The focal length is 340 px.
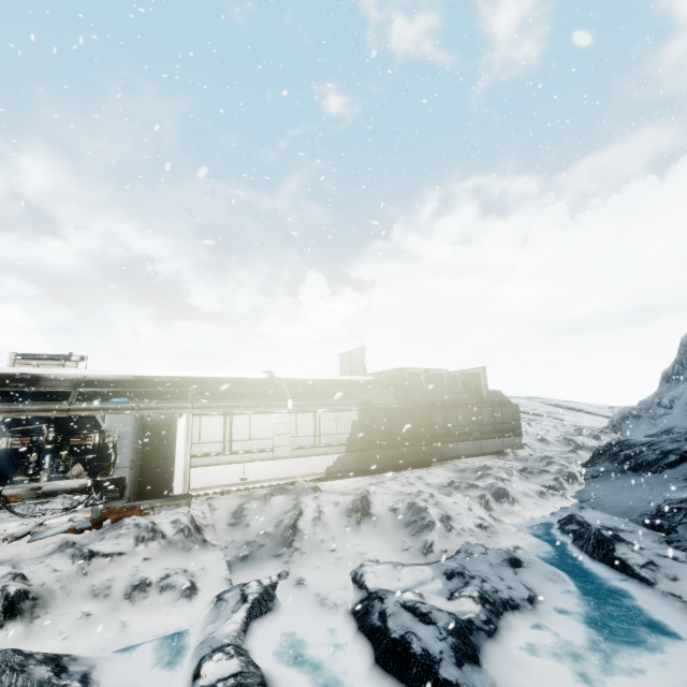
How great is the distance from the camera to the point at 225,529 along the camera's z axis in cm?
973

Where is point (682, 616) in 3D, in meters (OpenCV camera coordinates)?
(6.06, 4.89, 6.14)

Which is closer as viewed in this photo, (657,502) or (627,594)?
(627,594)

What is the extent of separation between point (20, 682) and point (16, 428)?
50.1 feet

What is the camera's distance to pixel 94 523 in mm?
8859

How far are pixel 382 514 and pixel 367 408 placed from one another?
5809 millimetres

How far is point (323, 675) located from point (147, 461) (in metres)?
8.75

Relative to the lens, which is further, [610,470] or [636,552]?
[610,470]

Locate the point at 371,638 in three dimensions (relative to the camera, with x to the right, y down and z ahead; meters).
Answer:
(0.46, 4.80, 5.59)

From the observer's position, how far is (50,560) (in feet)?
23.0

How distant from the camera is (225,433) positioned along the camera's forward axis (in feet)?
41.1

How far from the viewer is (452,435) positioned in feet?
58.0

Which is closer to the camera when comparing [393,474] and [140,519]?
[140,519]

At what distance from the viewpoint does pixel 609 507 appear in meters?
12.0

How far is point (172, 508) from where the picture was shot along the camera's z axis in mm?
10648

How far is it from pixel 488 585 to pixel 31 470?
60.2 ft

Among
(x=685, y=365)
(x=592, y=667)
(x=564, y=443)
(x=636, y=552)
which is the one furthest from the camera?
(x=685, y=365)

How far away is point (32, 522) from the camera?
880 centimetres

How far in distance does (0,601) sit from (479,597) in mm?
8341

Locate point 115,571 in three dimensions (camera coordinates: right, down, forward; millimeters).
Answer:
(-4742, 4742, 7141)

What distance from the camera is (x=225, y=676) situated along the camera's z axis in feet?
15.3

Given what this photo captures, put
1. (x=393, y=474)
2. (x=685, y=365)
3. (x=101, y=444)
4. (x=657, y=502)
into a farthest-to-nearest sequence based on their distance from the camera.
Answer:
(x=685, y=365) > (x=101, y=444) > (x=393, y=474) > (x=657, y=502)

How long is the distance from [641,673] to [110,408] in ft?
45.8
